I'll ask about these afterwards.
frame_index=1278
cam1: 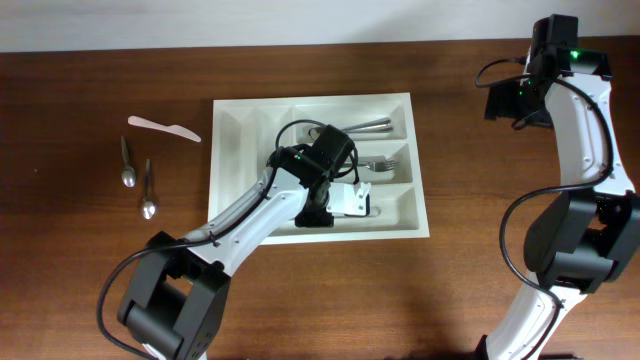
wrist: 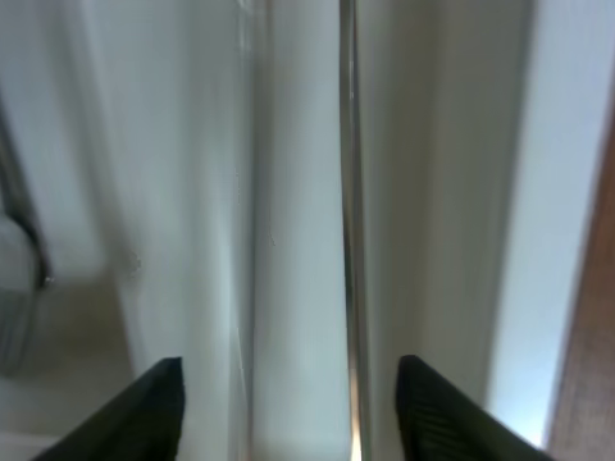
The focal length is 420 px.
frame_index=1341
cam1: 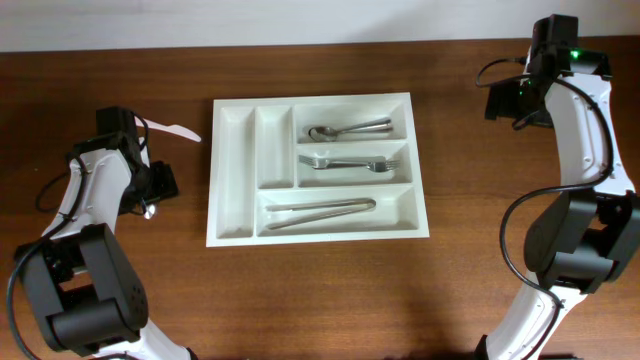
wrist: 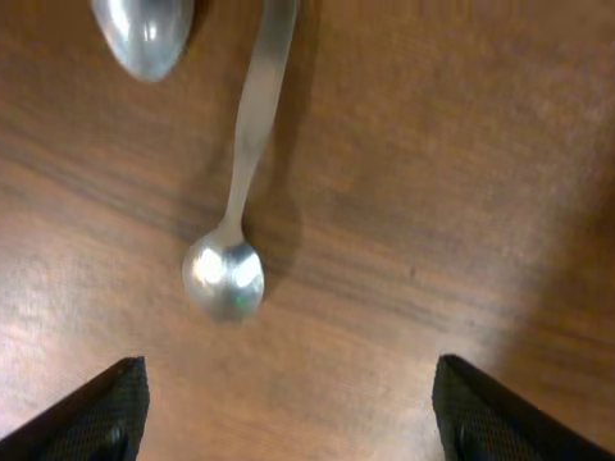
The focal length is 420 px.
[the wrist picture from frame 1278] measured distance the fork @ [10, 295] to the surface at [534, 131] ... 209 millimeters
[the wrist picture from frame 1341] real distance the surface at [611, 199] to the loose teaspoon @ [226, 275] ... 128 millimeters
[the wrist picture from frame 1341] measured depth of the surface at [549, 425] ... 63 millimeters
